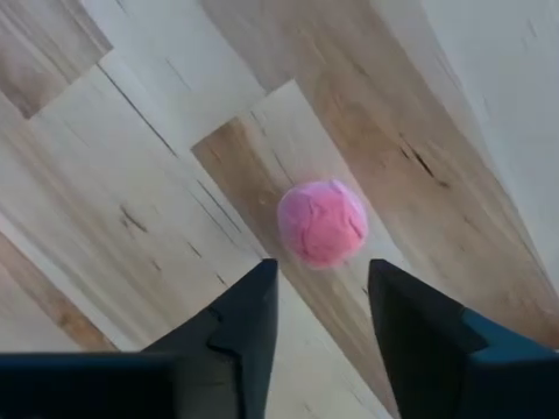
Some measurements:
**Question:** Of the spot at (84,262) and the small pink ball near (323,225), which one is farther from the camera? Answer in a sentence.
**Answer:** Of the pair the small pink ball near (323,225) and the spot at (84,262), the one farther out is the spot at (84,262).

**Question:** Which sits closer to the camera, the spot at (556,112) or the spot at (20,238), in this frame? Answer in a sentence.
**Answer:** In the depth comparison of the spot at (556,112) and the spot at (20,238), the closer one is the spot at (556,112).

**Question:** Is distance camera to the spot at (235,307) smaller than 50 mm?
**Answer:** no

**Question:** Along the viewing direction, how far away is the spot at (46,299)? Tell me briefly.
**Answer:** The depth of the spot at (46,299) is 170 mm.

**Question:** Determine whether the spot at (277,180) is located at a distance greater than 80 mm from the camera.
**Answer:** yes

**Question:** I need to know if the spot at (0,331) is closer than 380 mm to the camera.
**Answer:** yes

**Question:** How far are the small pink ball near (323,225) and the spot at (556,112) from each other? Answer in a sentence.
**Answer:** The distance from the small pink ball near (323,225) to the spot at (556,112) is 86 mm.

